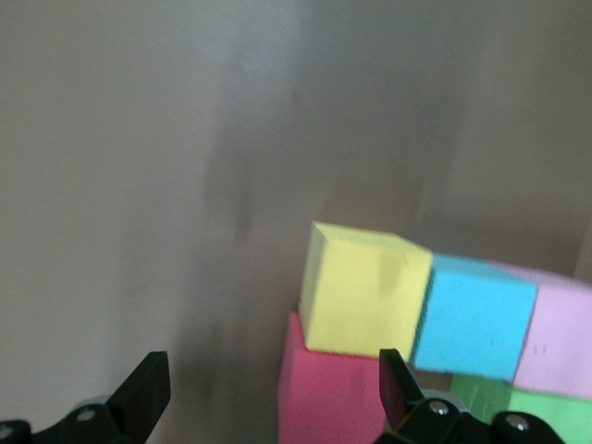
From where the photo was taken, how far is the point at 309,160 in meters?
0.242

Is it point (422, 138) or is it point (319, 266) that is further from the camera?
point (422, 138)

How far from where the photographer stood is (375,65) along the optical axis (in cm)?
23.6

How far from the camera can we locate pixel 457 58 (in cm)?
23.8

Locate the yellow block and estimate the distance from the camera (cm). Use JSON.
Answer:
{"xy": [365, 291], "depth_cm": 19.2}

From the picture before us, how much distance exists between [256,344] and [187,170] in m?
0.132

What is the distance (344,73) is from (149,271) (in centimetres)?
18.8

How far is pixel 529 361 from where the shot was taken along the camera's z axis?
0.669ft

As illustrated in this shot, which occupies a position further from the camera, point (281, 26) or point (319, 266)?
point (281, 26)

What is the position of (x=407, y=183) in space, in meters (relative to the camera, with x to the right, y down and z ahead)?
(0.076, -0.028, 0.248)

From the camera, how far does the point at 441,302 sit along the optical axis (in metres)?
0.197

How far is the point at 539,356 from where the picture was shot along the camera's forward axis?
0.670ft

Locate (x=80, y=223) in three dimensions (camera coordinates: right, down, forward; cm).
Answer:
(-14.6, 0.0, 23.8)

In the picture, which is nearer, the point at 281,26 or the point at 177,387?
the point at 281,26

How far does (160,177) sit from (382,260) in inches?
6.01

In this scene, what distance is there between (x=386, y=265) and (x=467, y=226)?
0.101 meters

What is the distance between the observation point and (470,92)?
24.2 cm

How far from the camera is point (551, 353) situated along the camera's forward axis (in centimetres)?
20.4
